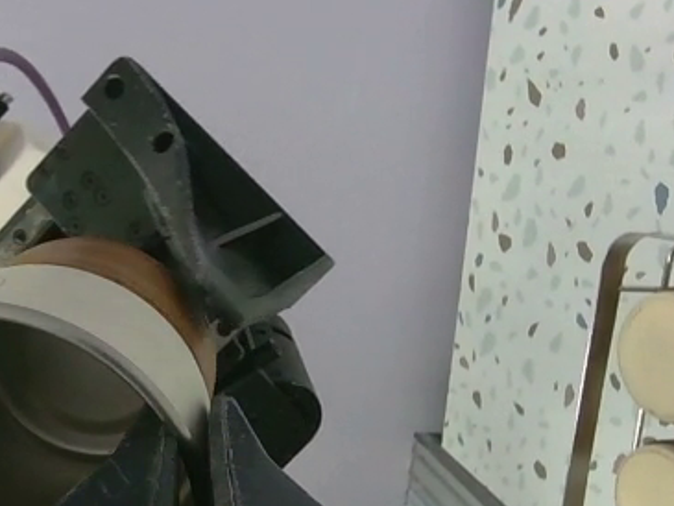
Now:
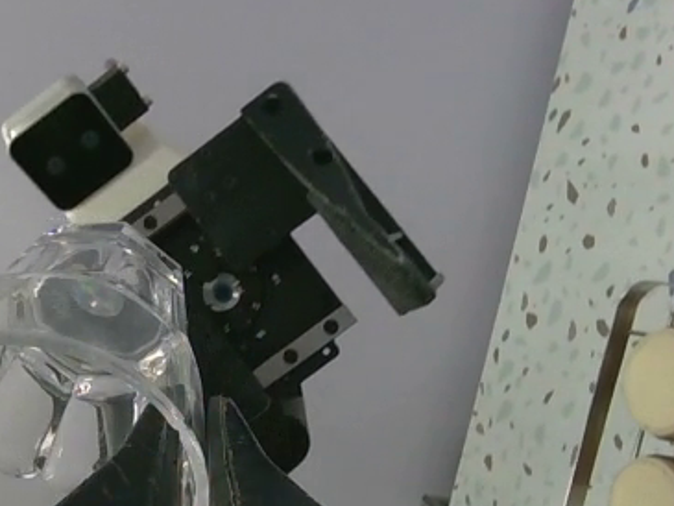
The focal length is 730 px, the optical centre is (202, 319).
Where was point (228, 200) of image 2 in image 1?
moved
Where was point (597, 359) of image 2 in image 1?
[582, 290]
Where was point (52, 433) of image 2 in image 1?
out of view
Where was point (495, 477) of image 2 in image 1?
[486, 415]
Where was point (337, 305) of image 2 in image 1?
moved
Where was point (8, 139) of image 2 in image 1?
moved
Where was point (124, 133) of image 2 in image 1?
moved
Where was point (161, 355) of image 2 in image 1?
moved
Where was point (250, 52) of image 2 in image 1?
out of view
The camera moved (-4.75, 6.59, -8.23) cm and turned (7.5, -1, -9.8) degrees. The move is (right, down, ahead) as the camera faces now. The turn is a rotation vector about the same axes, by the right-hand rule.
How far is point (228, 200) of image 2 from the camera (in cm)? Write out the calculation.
Same point in image 1: it moved, so can't triangulate
Depth by eye ~ 29.1 cm
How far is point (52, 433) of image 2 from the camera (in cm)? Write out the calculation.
Same point in image 1: out of view, so can't triangulate
Depth by eye ~ 15.6 cm
